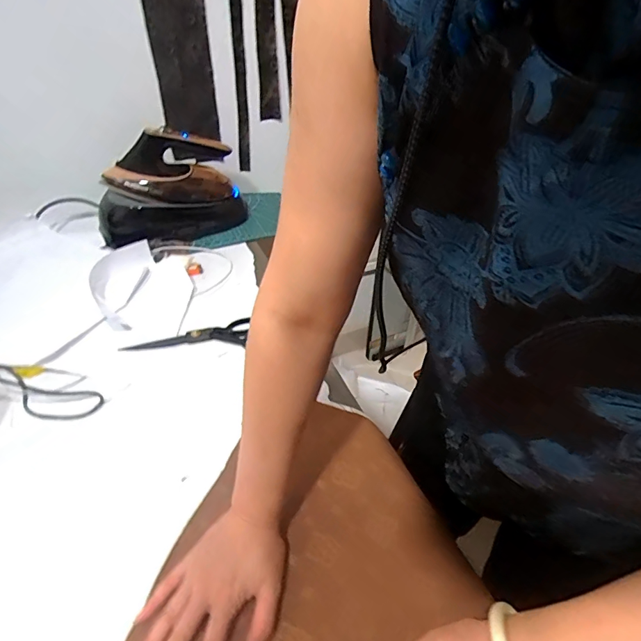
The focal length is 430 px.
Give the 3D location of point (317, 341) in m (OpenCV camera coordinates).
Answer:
(-0.003, 0.020, 0.392)

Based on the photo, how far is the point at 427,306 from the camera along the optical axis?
26.5cm

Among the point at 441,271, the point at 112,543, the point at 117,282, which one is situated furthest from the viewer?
the point at 117,282

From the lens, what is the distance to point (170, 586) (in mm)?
425

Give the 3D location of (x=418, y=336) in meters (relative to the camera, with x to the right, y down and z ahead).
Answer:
(0.375, 0.062, 1.621)

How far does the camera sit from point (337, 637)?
404mm

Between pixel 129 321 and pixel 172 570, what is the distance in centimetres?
40.8

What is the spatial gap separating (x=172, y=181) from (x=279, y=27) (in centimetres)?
39.5

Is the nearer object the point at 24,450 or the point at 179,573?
the point at 179,573

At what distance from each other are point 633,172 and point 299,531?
0.469 meters

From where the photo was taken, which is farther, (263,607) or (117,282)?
(117,282)

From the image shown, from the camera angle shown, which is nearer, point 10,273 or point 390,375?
point 10,273

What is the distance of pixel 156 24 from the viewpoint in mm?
789

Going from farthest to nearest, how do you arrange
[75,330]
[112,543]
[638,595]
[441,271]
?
[75,330]
[112,543]
[638,595]
[441,271]

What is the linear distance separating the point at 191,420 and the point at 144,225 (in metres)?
0.433

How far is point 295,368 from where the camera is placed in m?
0.399

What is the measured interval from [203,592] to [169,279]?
0.548 metres

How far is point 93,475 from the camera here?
0.565 m

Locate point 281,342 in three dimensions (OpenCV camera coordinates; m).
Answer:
(-0.035, 0.020, 0.385)

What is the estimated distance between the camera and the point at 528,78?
5.99 inches

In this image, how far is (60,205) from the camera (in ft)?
2.862

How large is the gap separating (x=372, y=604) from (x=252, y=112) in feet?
3.134

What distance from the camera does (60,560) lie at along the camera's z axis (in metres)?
0.510
